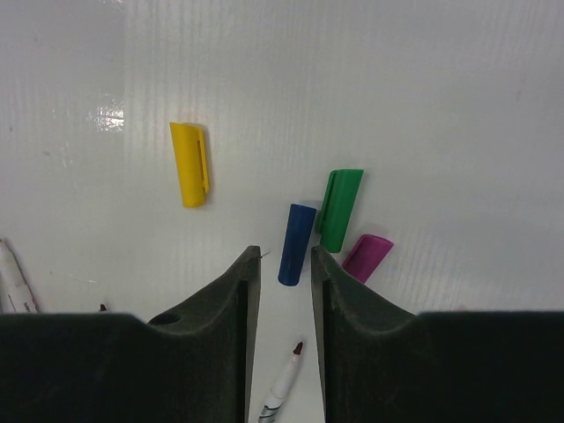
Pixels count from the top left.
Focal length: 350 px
the yellow cap at (189,144) size along longest axis: 0.040m.
the blue cap at (302,215) depth: 0.162m.
the yellow cap at (189,144) breadth: 0.013m.
depth reading for the yellow cap at (189,144): 0.165m.
